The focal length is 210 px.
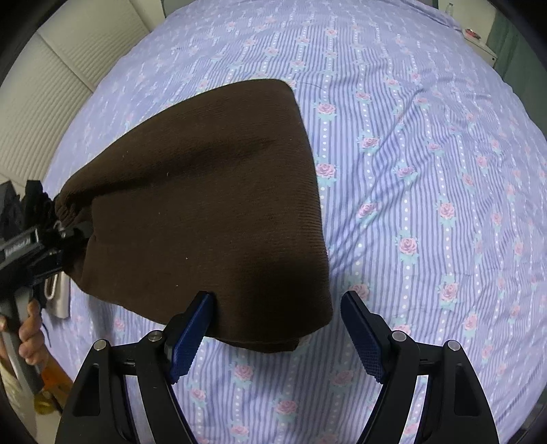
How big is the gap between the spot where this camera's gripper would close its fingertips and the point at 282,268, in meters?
0.03

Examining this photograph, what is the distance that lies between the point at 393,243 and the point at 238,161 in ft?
0.53

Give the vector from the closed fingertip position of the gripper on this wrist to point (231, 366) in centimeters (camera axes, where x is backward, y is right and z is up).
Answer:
(-6.0, -4.6, -10.0)

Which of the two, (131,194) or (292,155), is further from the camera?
(131,194)

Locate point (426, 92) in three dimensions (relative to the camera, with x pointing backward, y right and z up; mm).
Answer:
(-208, 235, 224)

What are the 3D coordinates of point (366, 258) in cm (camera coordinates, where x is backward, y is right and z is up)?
(-18.9, 8.7, -2.1)

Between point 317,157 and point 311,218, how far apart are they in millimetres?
138

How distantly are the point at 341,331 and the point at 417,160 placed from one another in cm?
20.9

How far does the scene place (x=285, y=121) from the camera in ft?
0.38

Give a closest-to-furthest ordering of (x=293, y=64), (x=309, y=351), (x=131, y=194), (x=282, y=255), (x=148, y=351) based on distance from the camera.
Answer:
(x=148, y=351) → (x=282, y=255) → (x=131, y=194) → (x=309, y=351) → (x=293, y=64)

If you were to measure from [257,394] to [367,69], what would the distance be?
0.45m

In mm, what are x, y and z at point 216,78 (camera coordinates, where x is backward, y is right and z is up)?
(-263, -93, 254)

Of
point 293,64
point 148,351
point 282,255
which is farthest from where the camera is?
point 293,64

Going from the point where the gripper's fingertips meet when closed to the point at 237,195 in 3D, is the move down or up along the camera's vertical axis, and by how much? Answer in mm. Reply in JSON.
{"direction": "up", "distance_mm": 60}

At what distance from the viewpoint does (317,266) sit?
0.348 feet

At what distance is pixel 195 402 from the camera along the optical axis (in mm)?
176

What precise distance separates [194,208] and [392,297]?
0.613ft

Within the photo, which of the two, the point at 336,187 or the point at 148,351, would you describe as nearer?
the point at 148,351

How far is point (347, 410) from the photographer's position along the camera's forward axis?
15.8 cm

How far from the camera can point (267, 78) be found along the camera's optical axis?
0.789ft

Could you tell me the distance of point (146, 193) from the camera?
13.9 centimetres

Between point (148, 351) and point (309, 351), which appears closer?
point (148, 351)

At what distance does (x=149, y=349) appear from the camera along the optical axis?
0.06 metres

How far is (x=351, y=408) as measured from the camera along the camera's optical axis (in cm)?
15.7

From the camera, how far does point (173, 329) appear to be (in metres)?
0.08

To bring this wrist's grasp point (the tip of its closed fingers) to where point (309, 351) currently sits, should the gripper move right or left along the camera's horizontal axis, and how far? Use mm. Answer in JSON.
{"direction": "right", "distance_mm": 32}

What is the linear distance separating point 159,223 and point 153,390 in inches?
4.68
